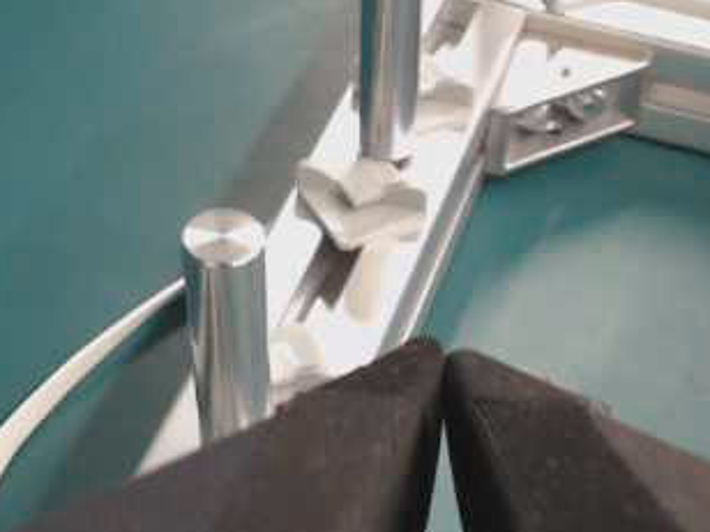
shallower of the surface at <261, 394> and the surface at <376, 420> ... the surface at <376, 420>
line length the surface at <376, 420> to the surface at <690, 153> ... 25.1 cm
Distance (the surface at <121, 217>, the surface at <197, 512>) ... 23.3 cm
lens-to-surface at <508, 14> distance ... 33.6 cm
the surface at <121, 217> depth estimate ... 33.4 cm
